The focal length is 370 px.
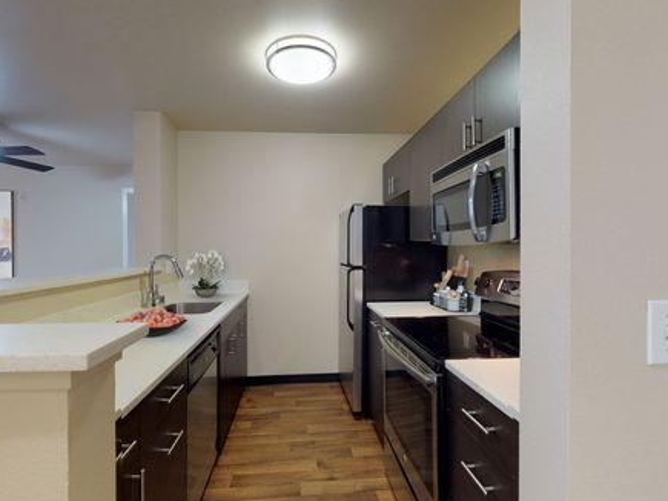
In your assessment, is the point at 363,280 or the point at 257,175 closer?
the point at 363,280

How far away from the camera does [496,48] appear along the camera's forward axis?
7.15ft

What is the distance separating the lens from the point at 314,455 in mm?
2293

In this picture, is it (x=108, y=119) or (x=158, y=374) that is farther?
(x=108, y=119)

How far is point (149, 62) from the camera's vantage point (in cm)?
227

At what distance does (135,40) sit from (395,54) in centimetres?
151

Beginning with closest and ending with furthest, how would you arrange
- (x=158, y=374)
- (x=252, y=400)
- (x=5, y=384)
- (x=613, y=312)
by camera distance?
(x=5, y=384) < (x=613, y=312) < (x=158, y=374) < (x=252, y=400)

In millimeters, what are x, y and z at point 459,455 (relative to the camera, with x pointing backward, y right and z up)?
(-1236, 416, -682)

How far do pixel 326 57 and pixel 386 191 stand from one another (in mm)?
1560

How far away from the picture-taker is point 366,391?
2761 millimetres

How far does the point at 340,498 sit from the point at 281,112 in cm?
276

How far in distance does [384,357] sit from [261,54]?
196cm

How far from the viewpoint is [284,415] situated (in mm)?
2828

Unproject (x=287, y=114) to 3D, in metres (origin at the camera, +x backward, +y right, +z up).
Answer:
(-3.12, -0.40, 1.16)

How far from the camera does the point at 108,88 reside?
8.55 ft

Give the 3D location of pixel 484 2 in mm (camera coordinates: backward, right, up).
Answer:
(-1799, 721, 1195)

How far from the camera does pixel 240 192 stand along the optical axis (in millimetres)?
3520

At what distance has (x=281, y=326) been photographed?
11.6 ft

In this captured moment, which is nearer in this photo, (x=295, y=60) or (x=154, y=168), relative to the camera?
(x=295, y=60)

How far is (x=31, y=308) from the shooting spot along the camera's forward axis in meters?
1.68

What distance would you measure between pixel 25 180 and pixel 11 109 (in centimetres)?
226

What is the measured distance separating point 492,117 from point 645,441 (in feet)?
4.12

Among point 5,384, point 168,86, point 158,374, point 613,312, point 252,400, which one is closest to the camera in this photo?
point 5,384
